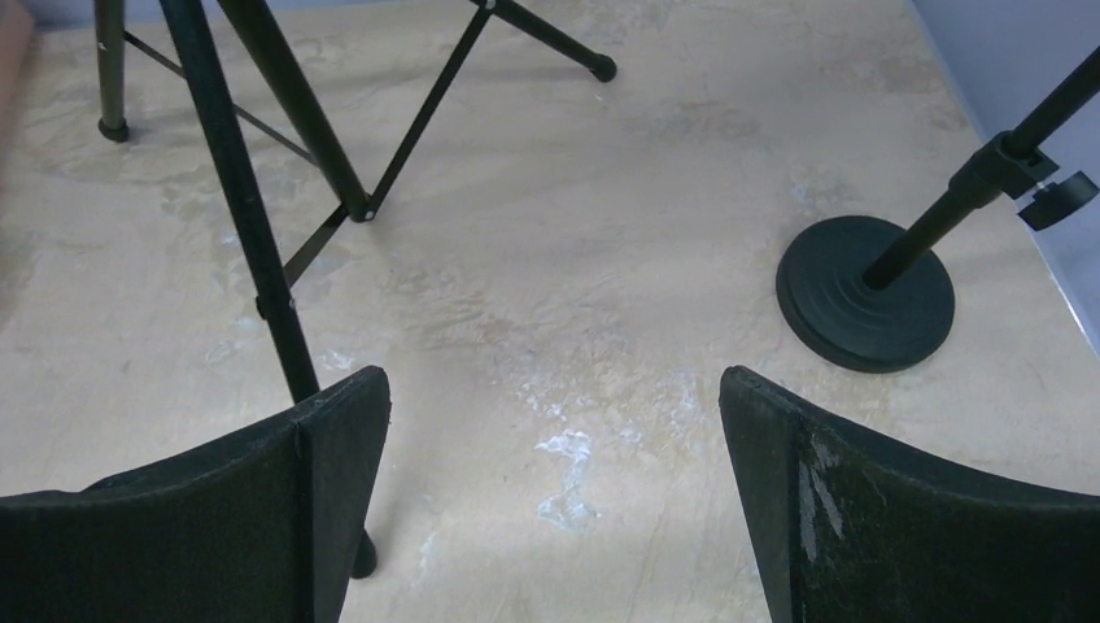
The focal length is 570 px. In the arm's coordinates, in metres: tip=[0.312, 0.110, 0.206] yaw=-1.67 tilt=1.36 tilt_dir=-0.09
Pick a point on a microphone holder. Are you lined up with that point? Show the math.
Microphone holder: at (864, 292)
Spot straight below the gripper: (571, 498)
Error right in the image ~ 0.188 m
Error up in the image ~ 0.122 m
Image right, in the arm's axes = (cos(yaw), sin(yaw)) = (cos(-1.67), sin(-1.67)) = (-0.099, -0.995)
Image up, in the arm's axes = (-sin(yaw), cos(yaw)) = (0.995, -0.099)
Move = error right * image right + error up * image up = 0.188 * (-0.099, -0.995) + 0.122 * (0.995, -0.099) = (0.103, -0.199) m
Goal = tip + move = (0.312, 0.110) + (0.103, -0.199) = (0.415, -0.089) m
Length of the move = sqrt(0.103**2 + (-0.199)**2) = 0.224 m
Lined up (within 0.02 m)? 0.224 >= 0.02, so no
